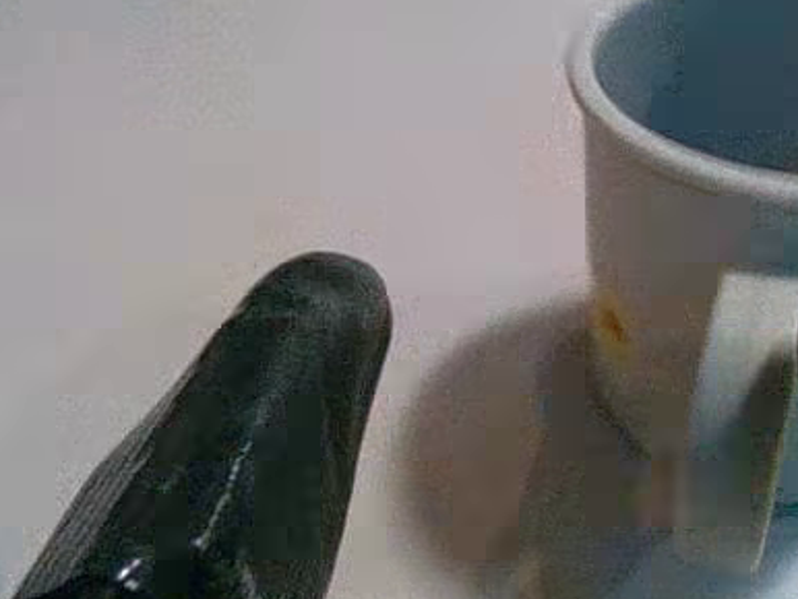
- the thick pale handle at (747,368) width (real): 1cm.
- the thick pale handle at (747,368) estimated length: 4cm.
- the thick pale handle at (747,368) z-depth: 11cm.
